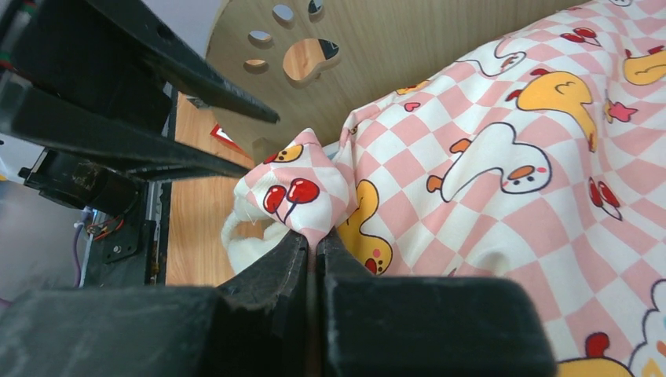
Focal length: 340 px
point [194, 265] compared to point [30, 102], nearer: point [30, 102]
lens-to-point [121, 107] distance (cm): 19.1
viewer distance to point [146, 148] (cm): 17.8
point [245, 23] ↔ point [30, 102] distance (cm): 13.7
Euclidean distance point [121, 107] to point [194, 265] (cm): 30.9
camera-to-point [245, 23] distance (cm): 23.1
